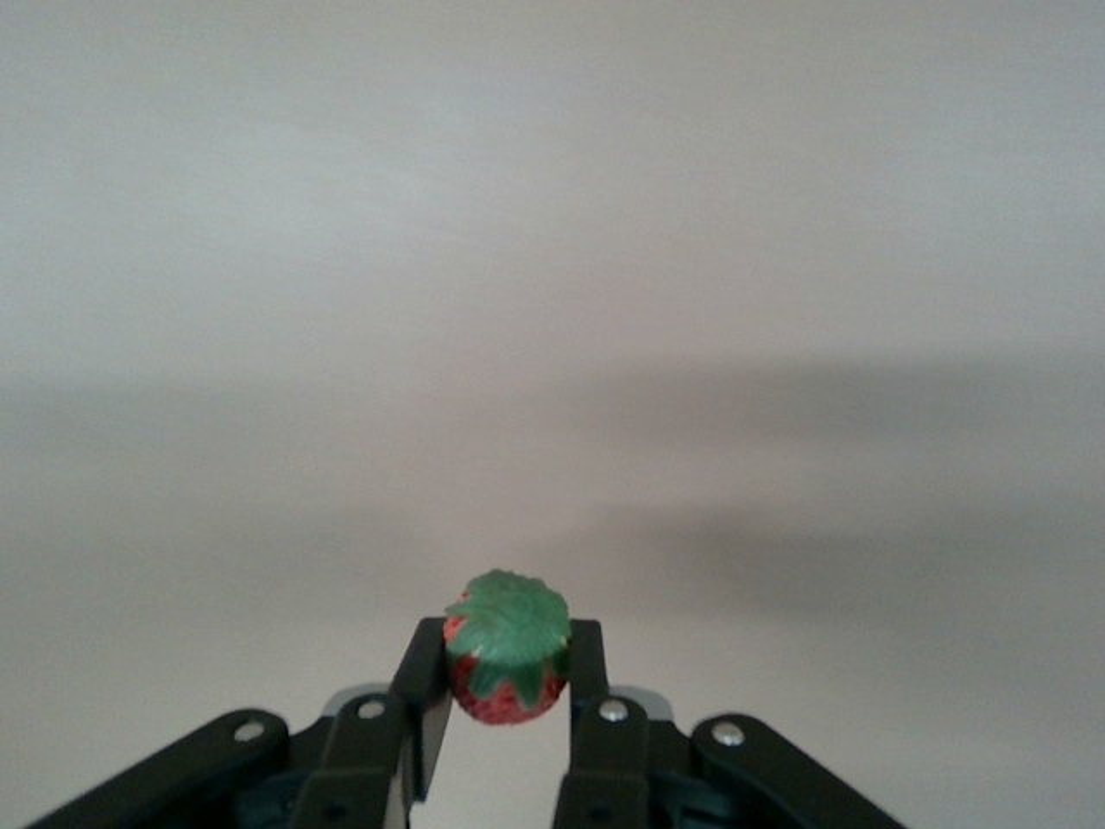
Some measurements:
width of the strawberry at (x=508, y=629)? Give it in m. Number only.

0.026

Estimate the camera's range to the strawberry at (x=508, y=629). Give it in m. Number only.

0.142

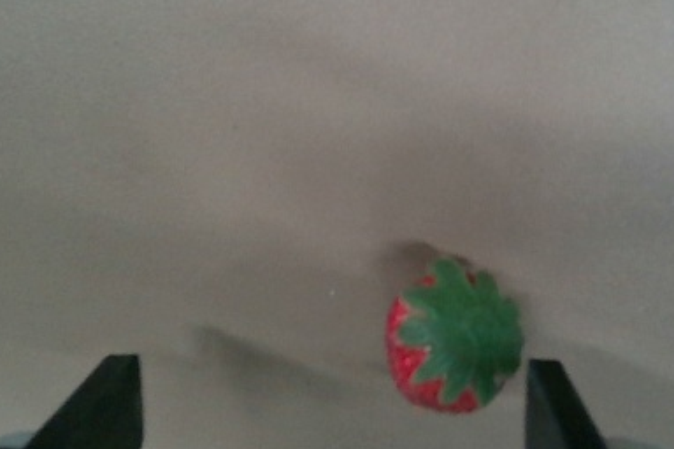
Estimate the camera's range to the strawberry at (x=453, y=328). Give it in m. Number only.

0.141

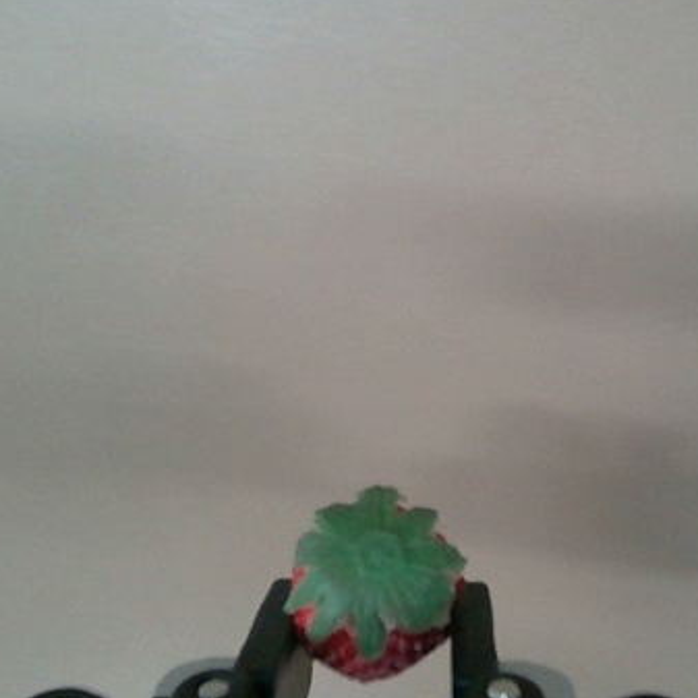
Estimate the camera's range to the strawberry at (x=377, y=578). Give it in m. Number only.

0.134

